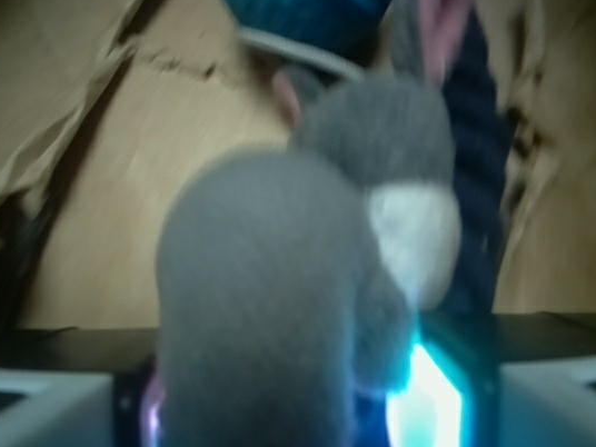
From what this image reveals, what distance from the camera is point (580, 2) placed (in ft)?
0.276

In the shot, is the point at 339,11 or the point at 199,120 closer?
the point at 339,11

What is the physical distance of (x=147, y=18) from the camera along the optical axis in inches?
3.93

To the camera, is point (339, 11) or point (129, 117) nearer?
point (339, 11)

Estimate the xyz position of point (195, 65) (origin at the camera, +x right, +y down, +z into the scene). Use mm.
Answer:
(-27, -42, 95)

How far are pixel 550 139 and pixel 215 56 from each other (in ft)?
0.274

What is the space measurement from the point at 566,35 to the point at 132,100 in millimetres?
109

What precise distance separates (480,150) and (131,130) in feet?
0.265

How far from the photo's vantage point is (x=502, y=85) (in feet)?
0.272

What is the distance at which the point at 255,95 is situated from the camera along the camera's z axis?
3.62 inches

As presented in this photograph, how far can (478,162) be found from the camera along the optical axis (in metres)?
0.069

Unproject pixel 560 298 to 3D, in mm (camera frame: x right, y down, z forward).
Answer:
(53, 15, 73)

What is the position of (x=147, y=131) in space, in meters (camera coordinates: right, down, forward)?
(-0.038, -0.023, 0.091)

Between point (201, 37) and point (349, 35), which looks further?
point (201, 37)

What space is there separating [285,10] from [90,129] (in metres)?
0.058

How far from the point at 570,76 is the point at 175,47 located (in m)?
0.099

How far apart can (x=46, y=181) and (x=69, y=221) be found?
0.036ft

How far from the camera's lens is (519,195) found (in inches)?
3.04

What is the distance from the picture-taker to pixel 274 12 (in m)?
0.071

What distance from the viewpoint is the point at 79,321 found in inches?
3.12

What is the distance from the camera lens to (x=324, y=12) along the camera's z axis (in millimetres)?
71
